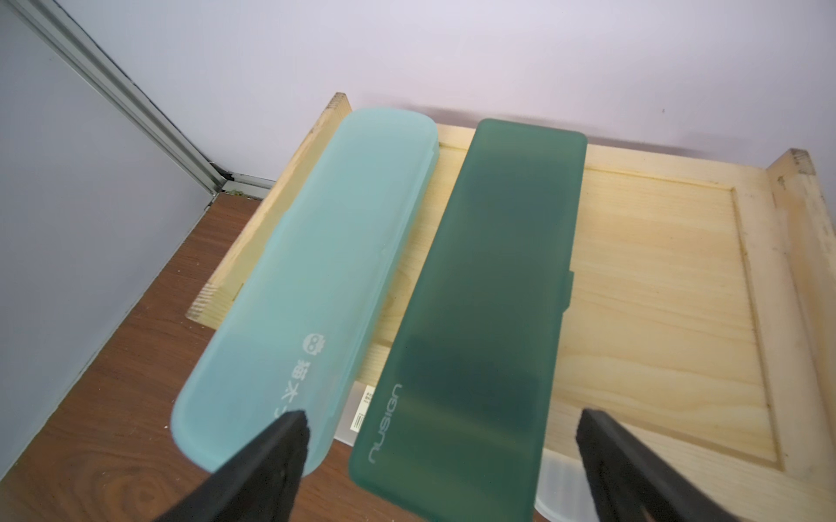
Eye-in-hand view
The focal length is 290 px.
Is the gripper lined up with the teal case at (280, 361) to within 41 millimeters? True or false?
false
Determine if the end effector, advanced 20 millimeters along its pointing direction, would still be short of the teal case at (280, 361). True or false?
true
